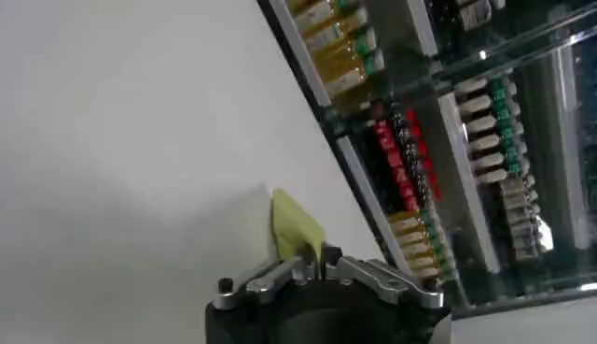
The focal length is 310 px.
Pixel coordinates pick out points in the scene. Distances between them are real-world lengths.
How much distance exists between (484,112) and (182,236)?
1.136 m

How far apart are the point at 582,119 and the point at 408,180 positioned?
0.607 meters

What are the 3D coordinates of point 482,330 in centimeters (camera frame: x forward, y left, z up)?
(238.9, -143.5, -120.7)

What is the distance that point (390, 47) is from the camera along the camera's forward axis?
1176mm

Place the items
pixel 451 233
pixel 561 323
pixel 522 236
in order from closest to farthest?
pixel 522 236 → pixel 451 233 → pixel 561 323

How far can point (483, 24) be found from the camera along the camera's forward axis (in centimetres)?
91.4

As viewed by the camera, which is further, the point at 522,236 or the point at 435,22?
the point at 522,236

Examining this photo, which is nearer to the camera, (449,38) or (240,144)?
(240,144)

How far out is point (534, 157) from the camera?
50.76 inches

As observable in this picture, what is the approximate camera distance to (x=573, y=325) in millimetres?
2222

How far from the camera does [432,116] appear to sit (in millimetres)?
1288

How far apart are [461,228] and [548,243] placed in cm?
36.9

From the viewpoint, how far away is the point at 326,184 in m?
0.458

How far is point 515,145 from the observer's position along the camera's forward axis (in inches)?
42.74

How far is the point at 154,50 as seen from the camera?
0.205m

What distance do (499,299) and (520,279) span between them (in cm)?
13.2

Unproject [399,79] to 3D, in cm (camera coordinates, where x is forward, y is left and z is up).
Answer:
(92.6, -30.2, 28.9)

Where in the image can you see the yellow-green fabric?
(294, 227)
